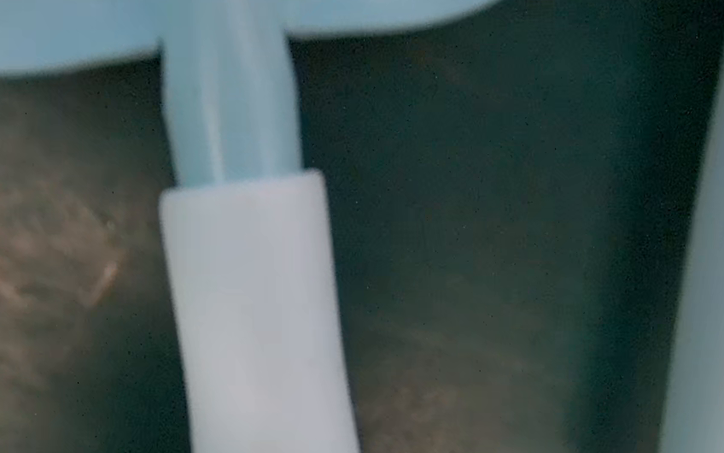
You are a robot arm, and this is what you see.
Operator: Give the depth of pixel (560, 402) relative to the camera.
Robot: 4 inches
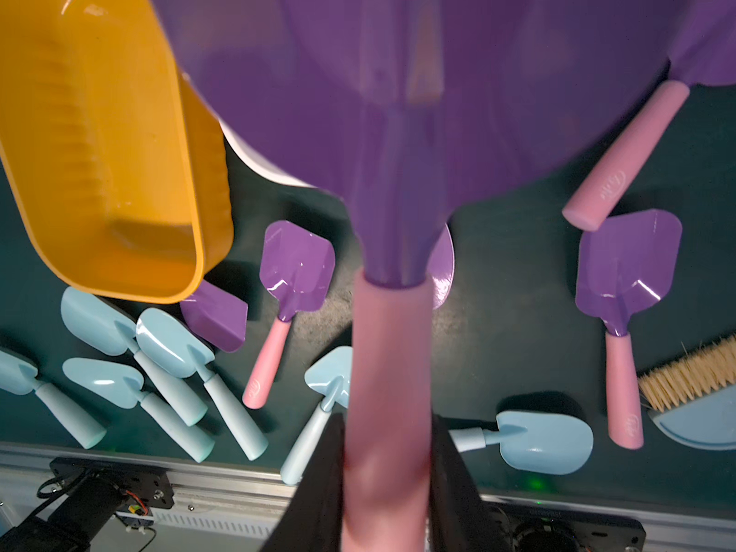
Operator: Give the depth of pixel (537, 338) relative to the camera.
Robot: 11 inches
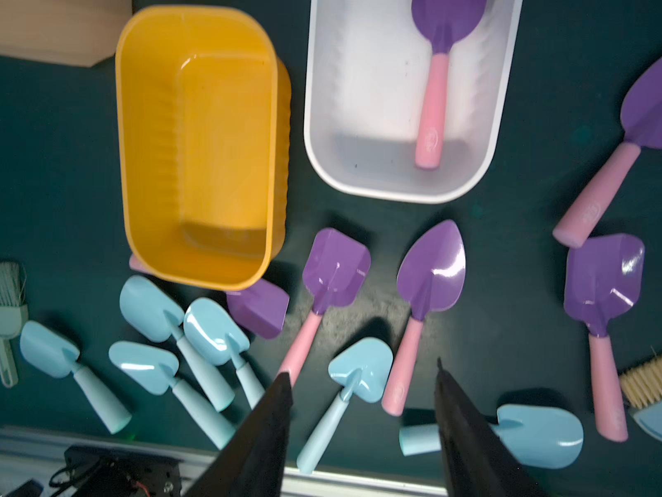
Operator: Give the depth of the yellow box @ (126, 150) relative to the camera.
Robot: 12 inches
